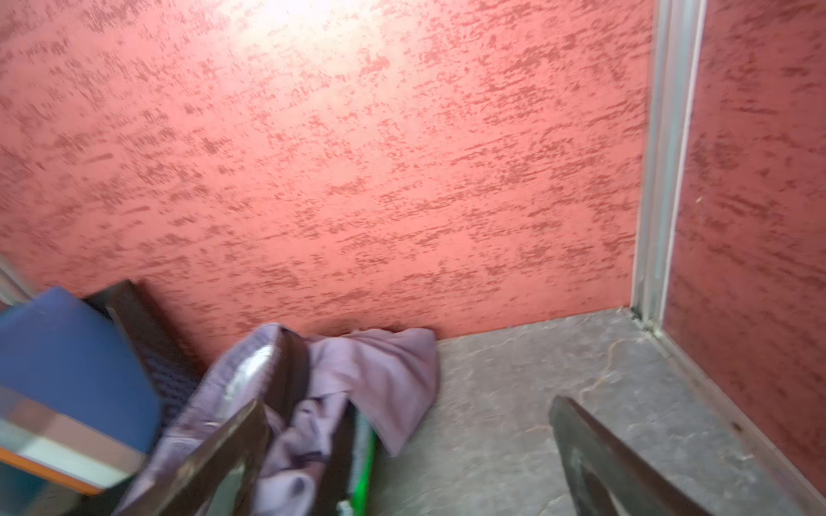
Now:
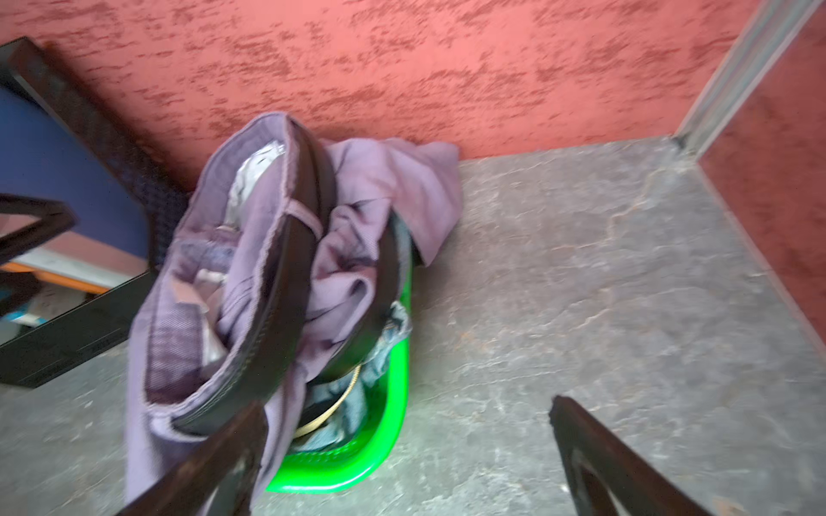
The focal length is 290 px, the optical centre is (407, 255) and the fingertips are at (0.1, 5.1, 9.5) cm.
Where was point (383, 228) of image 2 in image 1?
[338, 422]
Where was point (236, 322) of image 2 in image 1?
out of view
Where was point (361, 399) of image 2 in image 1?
out of view
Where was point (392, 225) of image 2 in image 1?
[352, 416]
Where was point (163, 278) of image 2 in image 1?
[140, 479]
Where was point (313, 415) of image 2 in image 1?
out of view
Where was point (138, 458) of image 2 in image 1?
out of view
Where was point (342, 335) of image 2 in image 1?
out of view
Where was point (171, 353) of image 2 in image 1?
out of view
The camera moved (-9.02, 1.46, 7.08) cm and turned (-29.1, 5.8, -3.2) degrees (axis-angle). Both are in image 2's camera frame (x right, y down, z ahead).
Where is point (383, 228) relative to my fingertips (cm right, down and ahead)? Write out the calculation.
Same point in image 1: (338, 422)
Lens distortion: small
With the camera's turn undone = (338, 422) rotated by (29.1, -5.8, 3.2) degrees = (313, 257)
Parallax in x = 313 − 383 = -70 px
Pixels from centre = 313 − 407 = -94 px
Depth = (focal length × move right − pixels from centre × move ahead) ÷ parallax = (290 × (-9.02) − (-94) × 7.08) ÷ (-70) = (-2615.8 − (-665.52)) ÷ (-70) = -1950.28 ÷ (-70) = 27.9 cm
Right of the camera ≈ -2.3 cm
Down from the camera ≈ -2.4 cm
Offset = (right, down, depth) − fingertips = (-2.3, -2.4, 27.9) − (0.1, 5.1, 9.5) = (-2.4, -7.5, 18.4) cm
Is that point where the fingertips would close? no
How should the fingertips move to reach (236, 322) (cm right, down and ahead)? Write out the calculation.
Same point in image 1: out of view, so can't triangulate
Estimated depth ≈ 23.0 cm
Right of the camera ≈ -13.6 cm
Down from the camera ≈ 5.0 cm
Offset = (right, down, depth) − fingertips = (-13.6, 5.0, 23.0) − (0.1, 5.1, 9.5) = (-13.7, -0.1, 13.5) cm
Is that point where the fingertips would close? no
